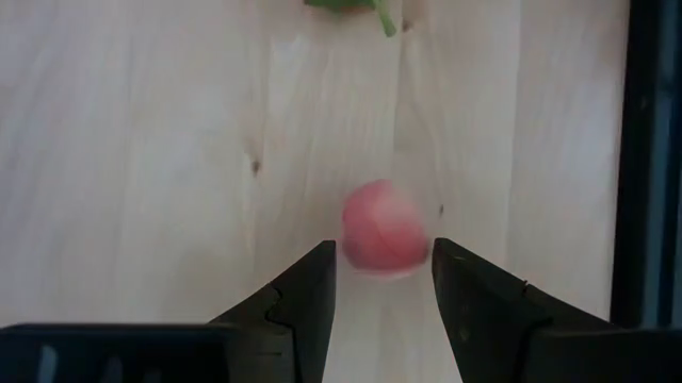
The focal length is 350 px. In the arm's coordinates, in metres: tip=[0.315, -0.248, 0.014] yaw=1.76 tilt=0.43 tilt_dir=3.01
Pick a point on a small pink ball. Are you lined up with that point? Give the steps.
Small pink ball: pixel (385, 226)
Spot straight below the gripper: (375, 254)
Gap right in the picture ≈ 0.003 m
Gap up in the picture ≈ 0.010 m
Picture right, in the arm's axes = (cos(yaw), sin(yaw)) = (cos(1.76), sin(1.76)) = (-0.188, 0.982)
Picture up, in the arm's axes = (-sin(yaw), cos(yaw)) = (-0.982, -0.188)
Move = gap right · picture right + gap up · picture up = 0.003 · (-0.188, 0.982) + 0.010 · (-0.982, -0.188) = (-0.010, 0.001) m
New position = tip + move = (0.315, -0.248) + (-0.010, 0.001) = (0.305, -0.247) m
Length of the move = √((-0.010)² + 0.001²) = 0.010 m
Lined up (within 0.02 m)? 0.010 < 0.02, so yes
